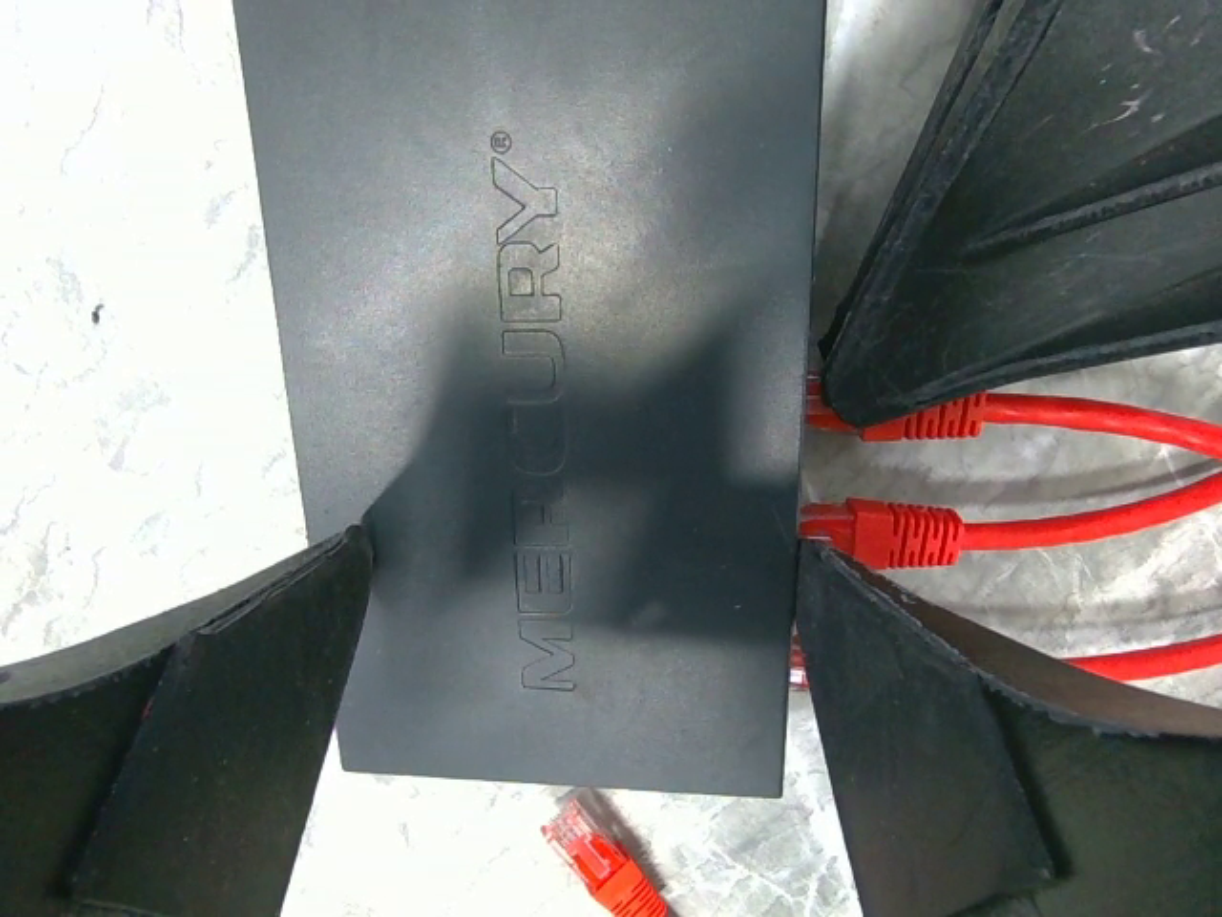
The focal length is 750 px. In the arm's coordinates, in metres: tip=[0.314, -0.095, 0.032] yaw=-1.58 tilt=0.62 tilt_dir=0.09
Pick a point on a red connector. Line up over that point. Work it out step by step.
Red connector: at (613, 877)
Going straight down, the gripper lands at: (578, 552)
Gap right in the image ≈ 0.007 m
Gap up in the image ≈ -0.099 m
Image right, in the arm's axes = (cos(yaw), sin(yaw)) = (cos(-1.58), sin(-1.58)) = (-0.009, -1.000)
Image up, in the arm's axes = (-sin(yaw), cos(yaw)) = (1.000, -0.009)
Move = gap right · image right + gap up · image up = 0.007 · (-0.009, -1.000) + (-0.099) · (1.000, -0.009) = (-0.099, -0.006) m
New position = tip + move = (0.314, -0.095) + (-0.099, -0.006) = (0.215, -0.101) m
Length of the move = √((-0.099)² + (-0.006)²) = 0.099 m
Lined up before moving (within 0.02 m)? 0.099 ≥ 0.02, so no
